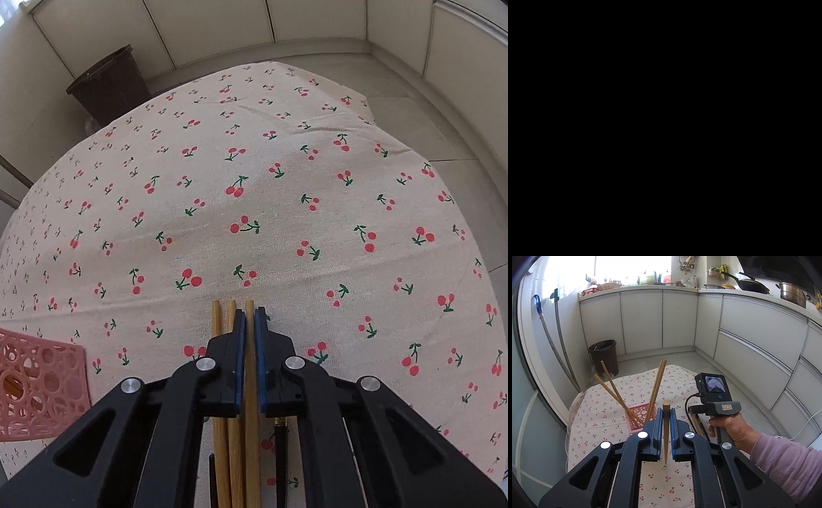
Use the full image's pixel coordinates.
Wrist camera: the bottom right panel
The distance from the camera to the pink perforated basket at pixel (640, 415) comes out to 311 mm.
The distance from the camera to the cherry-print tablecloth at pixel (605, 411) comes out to 384 mm.
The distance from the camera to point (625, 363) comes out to 1180 mm.
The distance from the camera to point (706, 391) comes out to 254 mm.
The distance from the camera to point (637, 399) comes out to 433 mm.
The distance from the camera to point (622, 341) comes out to 1077 mm.
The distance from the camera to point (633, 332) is 1064 mm.
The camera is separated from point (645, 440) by 73 mm.
